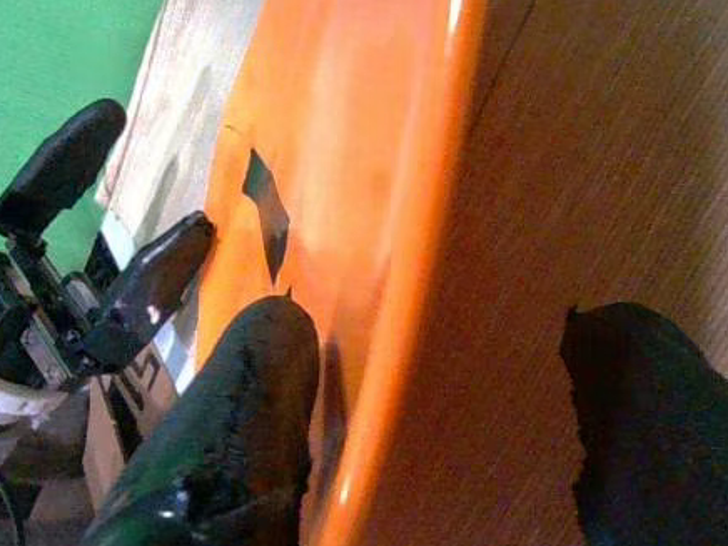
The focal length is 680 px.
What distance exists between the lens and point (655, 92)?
113 millimetres

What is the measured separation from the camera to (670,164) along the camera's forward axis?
0.110 m

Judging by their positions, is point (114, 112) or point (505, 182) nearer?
point (505, 182)

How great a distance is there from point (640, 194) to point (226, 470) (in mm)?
84

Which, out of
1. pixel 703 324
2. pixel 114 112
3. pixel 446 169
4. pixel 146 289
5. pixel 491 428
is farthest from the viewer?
pixel 114 112

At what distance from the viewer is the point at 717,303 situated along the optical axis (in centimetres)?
10.2

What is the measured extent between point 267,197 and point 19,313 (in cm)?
11.8

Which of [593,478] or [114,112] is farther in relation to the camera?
[114,112]

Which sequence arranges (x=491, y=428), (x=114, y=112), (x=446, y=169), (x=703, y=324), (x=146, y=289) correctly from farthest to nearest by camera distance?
(x=114, y=112) → (x=146, y=289) → (x=491, y=428) → (x=703, y=324) → (x=446, y=169)

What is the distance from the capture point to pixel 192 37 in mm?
338

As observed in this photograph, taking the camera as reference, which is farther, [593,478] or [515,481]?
[515,481]

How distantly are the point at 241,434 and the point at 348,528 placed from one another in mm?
16

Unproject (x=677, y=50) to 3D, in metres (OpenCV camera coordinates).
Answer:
(0.053, -0.037, 0.111)

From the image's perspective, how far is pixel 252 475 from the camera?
64mm

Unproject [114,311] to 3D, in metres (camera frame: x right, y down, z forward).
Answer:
(-0.089, 0.014, 0.246)

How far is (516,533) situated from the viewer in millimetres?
119

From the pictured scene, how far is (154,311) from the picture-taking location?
0.252 meters

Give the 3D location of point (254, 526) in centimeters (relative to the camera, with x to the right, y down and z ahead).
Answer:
(-1.0, 2.3, 6.2)

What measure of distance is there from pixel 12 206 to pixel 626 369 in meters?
0.293

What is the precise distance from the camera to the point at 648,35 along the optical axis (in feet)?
0.380

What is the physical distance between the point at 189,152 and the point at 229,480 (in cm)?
27.2

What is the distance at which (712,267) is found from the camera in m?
0.103
